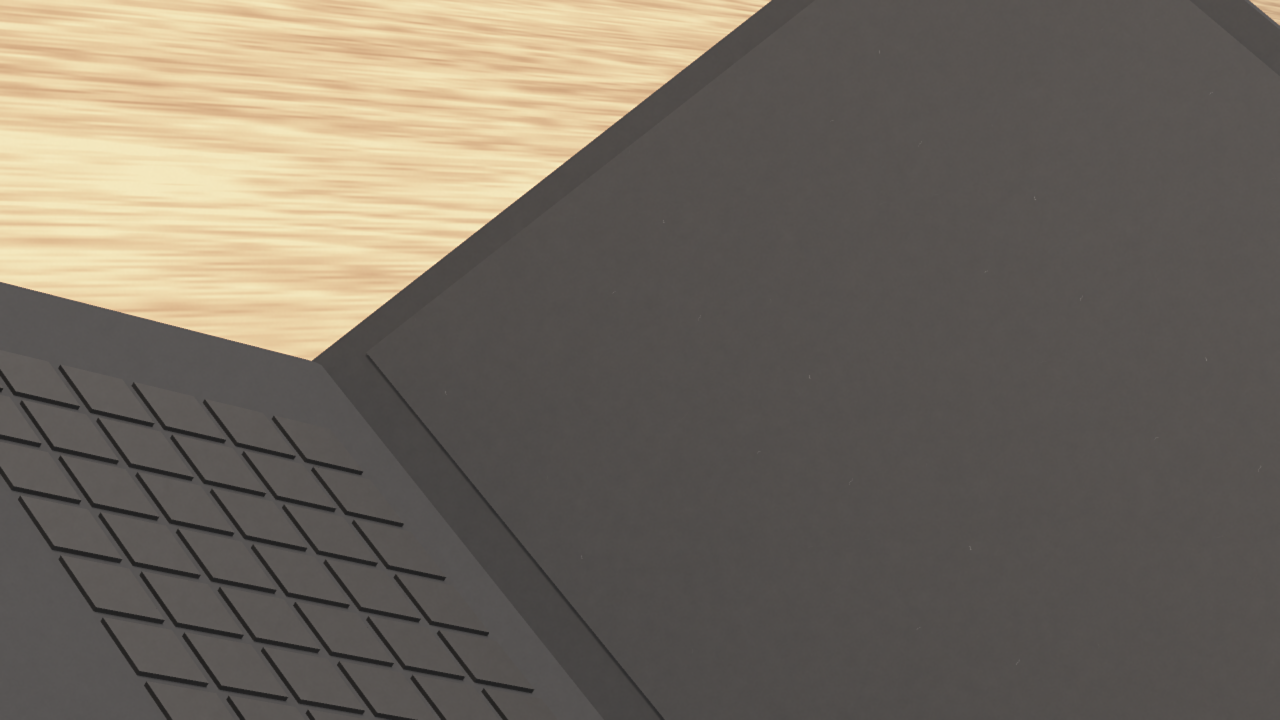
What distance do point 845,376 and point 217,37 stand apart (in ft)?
1.073

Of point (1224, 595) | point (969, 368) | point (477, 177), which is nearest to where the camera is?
point (1224, 595)

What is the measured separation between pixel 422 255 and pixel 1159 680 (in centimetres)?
32.9

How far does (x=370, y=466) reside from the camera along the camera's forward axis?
85.5 cm

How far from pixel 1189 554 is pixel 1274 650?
2.9 cm

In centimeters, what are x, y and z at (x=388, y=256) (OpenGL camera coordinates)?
(-6.5, 2.7, -102.0)

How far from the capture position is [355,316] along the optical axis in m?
0.968

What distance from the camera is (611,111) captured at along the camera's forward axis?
1260 mm

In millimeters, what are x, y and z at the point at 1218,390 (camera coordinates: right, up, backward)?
(116, -6, -794)

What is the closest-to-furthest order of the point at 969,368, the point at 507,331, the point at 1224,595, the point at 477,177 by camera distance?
1. the point at 1224,595
2. the point at 969,368
3. the point at 507,331
4. the point at 477,177

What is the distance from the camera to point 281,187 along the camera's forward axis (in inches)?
40.20

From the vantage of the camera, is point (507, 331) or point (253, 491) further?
point (507, 331)

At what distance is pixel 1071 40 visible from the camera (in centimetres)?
86.1

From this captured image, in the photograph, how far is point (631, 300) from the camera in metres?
0.866

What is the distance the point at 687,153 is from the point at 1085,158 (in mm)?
95

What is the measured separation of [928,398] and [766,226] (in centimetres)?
6.6

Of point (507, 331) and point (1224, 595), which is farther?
point (507, 331)

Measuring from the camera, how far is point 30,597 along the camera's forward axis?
712 millimetres

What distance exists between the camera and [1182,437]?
790mm

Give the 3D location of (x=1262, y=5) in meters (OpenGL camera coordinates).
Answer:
(0.345, 0.196, -2.194)

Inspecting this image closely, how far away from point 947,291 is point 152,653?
0.670 feet

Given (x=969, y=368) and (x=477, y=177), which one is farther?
(x=477, y=177)

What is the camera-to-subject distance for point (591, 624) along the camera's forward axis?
820mm
